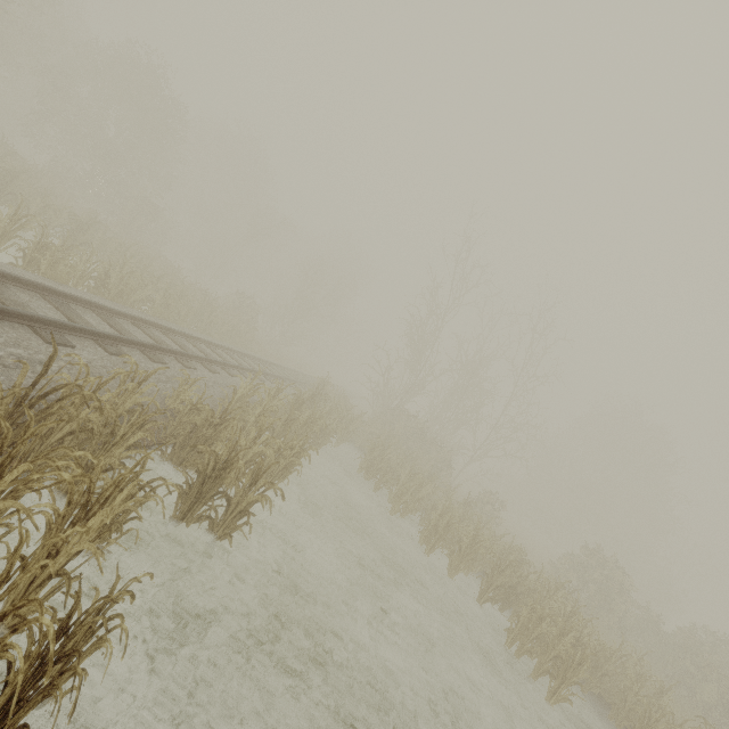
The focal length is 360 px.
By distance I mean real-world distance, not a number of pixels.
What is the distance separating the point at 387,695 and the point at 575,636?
691cm

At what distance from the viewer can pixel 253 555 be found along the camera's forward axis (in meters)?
6.22

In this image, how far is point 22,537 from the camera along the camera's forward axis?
2.07 metres

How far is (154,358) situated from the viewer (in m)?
8.20

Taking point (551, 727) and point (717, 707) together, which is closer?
point (551, 727)

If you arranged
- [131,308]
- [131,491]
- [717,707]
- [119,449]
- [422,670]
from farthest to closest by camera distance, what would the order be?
1. [717,707]
2. [131,308]
3. [422,670]
4. [119,449]
5. [131,491]

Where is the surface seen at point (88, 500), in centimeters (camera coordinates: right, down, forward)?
(-217, 107, 286)

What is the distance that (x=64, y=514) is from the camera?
277 centimetres

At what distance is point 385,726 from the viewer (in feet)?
15.9

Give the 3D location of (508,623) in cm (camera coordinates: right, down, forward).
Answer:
(433, 778, 1095)

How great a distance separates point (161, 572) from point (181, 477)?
2270 mm

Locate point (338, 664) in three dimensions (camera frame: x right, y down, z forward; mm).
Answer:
(-372, 4352, 5285)

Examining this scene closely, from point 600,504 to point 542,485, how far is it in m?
5.99

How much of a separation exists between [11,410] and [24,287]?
4832 mm

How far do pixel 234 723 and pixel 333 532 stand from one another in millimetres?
5259

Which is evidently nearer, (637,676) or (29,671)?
(29,671)

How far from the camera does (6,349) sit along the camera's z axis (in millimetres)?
4887

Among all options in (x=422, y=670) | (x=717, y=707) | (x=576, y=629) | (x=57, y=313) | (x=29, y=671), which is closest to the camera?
(x=29, y=671)

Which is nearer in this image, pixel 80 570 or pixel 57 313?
pixel 80 570

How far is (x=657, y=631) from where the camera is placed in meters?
18.6

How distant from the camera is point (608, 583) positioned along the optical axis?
17984 millimetres
